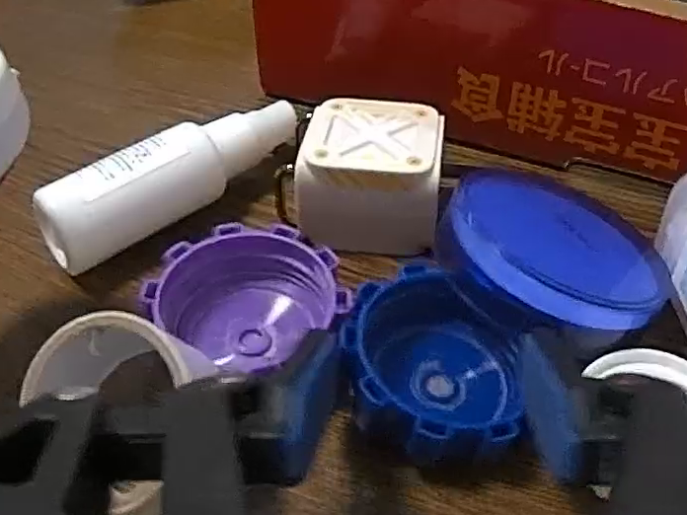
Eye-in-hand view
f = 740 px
To shrink the gap between the white spray bottle seen at column 163, row 183 and the cream cube seen at column 370, row 173, which way in the picture should the white spray bottle seen at column 163, row 183 be slid, left or right?
Answer: right
Which is nearer to bumping into the top border of the picture: the round blue lid seen at column 558, row 261 or the white spray bottle seen at column 163, row 183?
Answer: the white spray bottle
Working rightmost-first in the camera view, which should be grasped before the other, the white spray bottle seen at column 163, row 183 or the cream cube seen at column 370, row 173?
Answer: the cream cube
To tow the round blue lid seen at column 558, row 261 toward the nearer side edge of the picture, do you pull it left?
Answer: no
Trimming a strip off just one side edge, which side, right or left, would you crop to cut out the dark blue ridged cap seen at column 434, row 375 but keep the round blue lid seen at column 558, row 261?
Answer: left
With y measured upward from the image's bottom edge, is the y of the cream cube seen at column 370, row 173 greater than the y of the round blue lid seen at column 558, row 261?
Answer: yes
